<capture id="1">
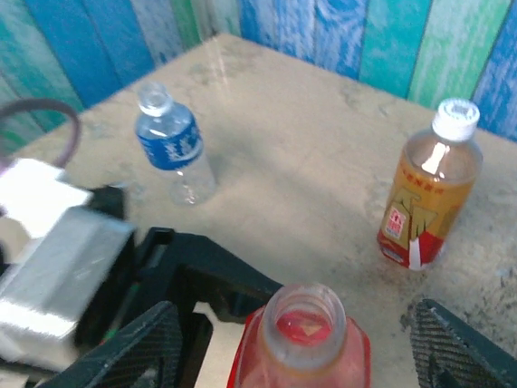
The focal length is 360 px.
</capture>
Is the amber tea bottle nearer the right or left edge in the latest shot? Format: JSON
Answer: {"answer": "right"}
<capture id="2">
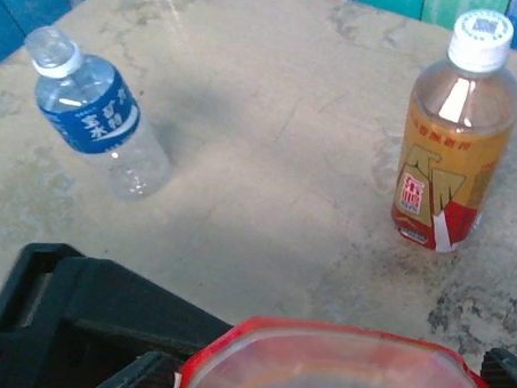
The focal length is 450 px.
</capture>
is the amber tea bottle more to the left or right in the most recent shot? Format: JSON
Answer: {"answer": "right"}
